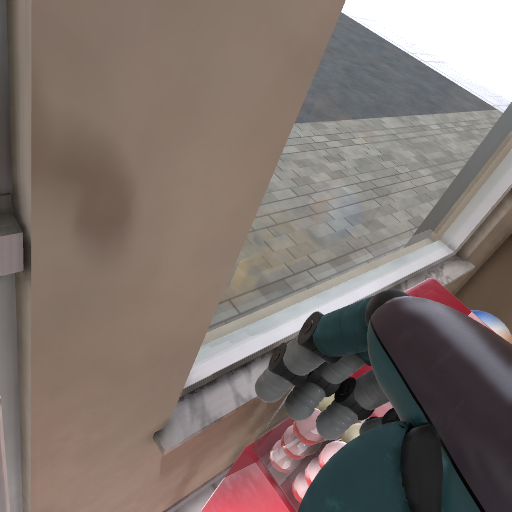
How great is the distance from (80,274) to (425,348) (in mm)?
362

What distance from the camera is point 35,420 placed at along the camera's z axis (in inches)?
21.14

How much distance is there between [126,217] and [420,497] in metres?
0.35

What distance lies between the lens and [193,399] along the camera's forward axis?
91.5cm

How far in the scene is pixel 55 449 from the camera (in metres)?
0.63

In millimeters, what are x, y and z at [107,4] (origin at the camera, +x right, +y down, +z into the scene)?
(-86, -146, 259)

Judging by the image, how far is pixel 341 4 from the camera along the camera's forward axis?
37.4 cm

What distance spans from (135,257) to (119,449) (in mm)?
502

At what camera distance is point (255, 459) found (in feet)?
2.16

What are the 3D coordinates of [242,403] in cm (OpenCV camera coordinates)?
(-2.9, 31.3, 94.6)

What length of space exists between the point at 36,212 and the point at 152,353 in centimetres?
32.3

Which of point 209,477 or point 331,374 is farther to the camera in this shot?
point 209,477

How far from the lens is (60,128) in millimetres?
295

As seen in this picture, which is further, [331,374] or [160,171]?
[160,171]

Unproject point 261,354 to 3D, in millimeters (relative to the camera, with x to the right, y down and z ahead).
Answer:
(13, 233, 1055)

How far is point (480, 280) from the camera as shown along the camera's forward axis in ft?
6.92

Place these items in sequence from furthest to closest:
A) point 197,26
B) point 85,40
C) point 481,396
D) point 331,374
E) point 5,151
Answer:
point 5,151 > point 197,26 > point 85,40 > point 331,374 > point 481,396

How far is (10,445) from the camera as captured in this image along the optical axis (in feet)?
2.04

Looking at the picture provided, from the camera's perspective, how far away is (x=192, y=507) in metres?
1.53

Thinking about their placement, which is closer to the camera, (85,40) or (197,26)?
(85,40)

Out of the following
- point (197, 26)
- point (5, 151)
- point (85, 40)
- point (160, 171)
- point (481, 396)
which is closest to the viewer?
point (481, 396)

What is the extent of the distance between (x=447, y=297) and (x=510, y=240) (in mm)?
1592

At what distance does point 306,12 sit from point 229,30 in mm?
75
